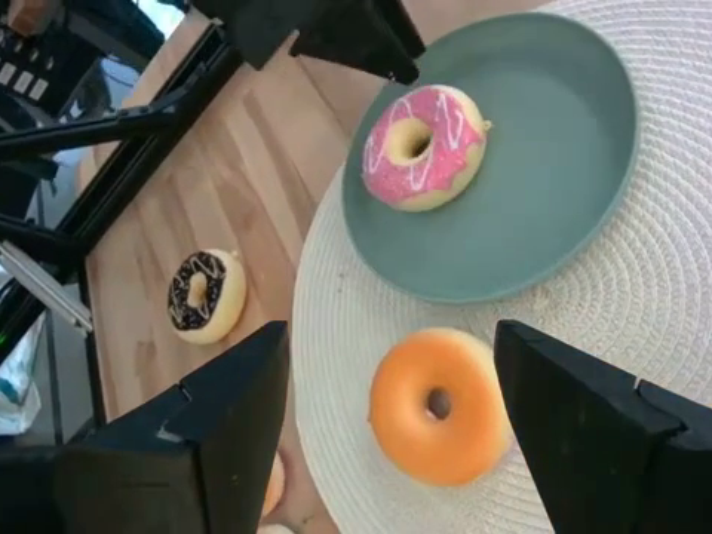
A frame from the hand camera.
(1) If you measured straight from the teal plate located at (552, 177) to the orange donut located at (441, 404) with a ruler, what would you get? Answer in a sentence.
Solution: The direct distance between the teal plate located at (552, 177) and the orange donut located at (441, 404) works out to 14.0 centimeters.
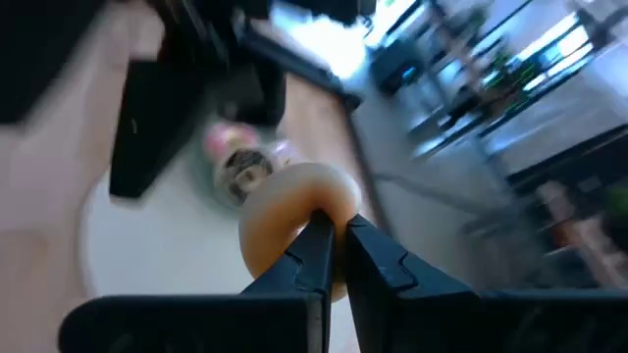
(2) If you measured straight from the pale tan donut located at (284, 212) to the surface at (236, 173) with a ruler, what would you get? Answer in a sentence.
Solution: The direct distance between the pale tan donut located at (284, 212) and the surface at (236, 173) works out to 29.9 centimeters.
